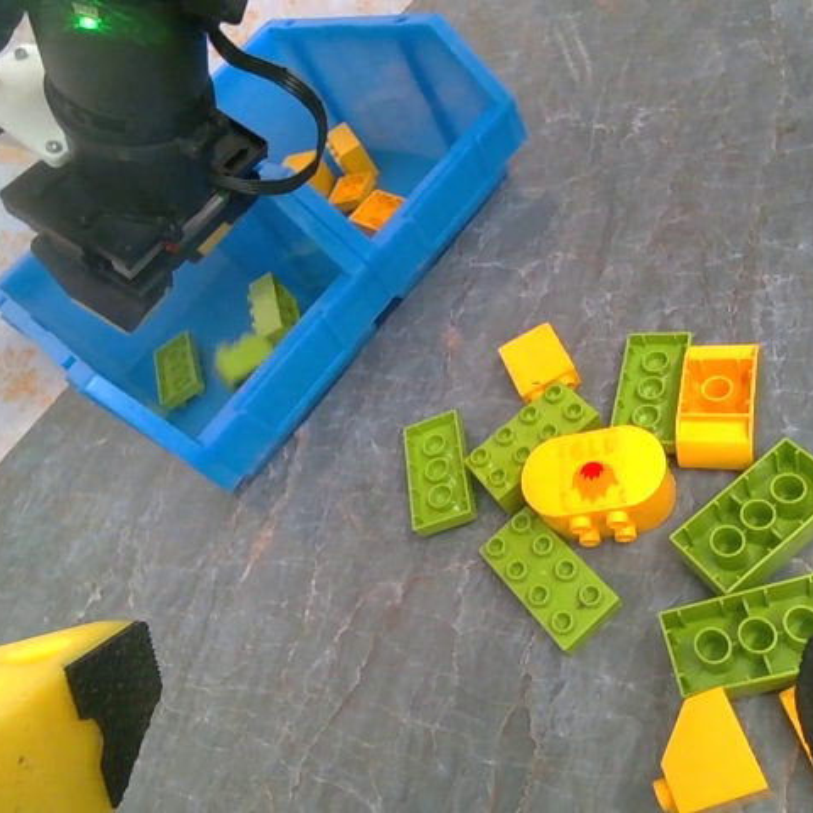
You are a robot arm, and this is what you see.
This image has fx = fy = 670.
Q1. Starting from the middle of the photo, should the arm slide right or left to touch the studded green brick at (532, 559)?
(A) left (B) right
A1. (B) right

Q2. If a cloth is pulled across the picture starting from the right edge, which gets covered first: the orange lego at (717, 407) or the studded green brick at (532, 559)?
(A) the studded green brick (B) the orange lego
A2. (B) the orange lego

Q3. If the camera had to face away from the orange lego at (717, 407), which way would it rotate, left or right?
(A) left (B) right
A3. (A) left

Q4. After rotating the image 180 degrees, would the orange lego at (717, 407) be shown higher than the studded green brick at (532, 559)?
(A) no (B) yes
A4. (A) no

